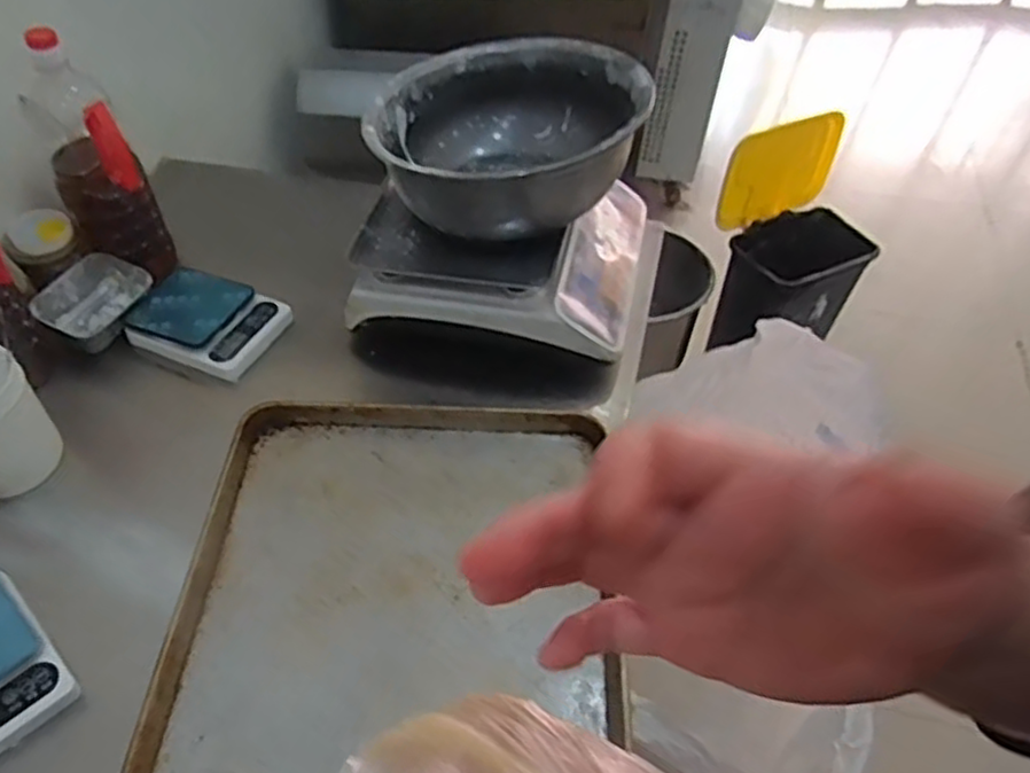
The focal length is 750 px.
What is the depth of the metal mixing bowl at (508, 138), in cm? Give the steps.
Edge pixels: (360, 125), (644, 123)
Physical span ≈ 33.1 cm
Span in pixels = √((644 - 360)² + (125 - 123)²) = 284 px
Distance from the camera = focal length · physical span / span in pixels = 750 · 33.1 / 284 = 87.4 cm
